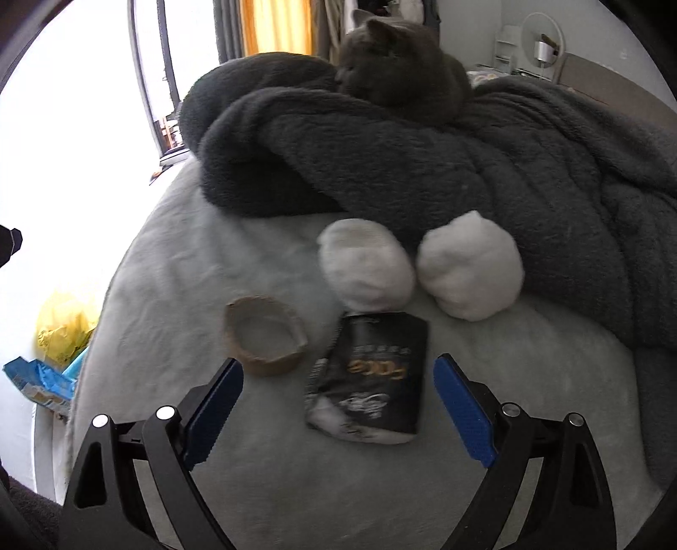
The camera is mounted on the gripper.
Q: Who's farther from the camera here, the crumpled black foil packet at 372,377 or the pale grey bed at 178,262?
A: The pale grey bed is the more distant one.
Q: What's the camera's distance to point 168,217? Answer in cm. A rough figure will do.
A: It's about 26 centimetres away.
Q: Range to point 502,351? Answer in cm. A rough figure will do.
A: Estimated at 14 centimetres.
Q: checking depth order, point 251,86 or point 426,401 nearer the camera?
A: Point 426,401 is nearer.
Q: Estimate the camera's range to point 403,465. Answer in cm. A rough figure will do.
A: 10 centimetres, roughly.
Q: If I'm looking through this camera, how far away is point 528,290? Answer in cm. A rough figure will do.
A: Roughly 17 centimetres.
Q: Camera-to-point 427,267 range? Answer in cm. A rough figure will do.
A: About 16 centimetres.
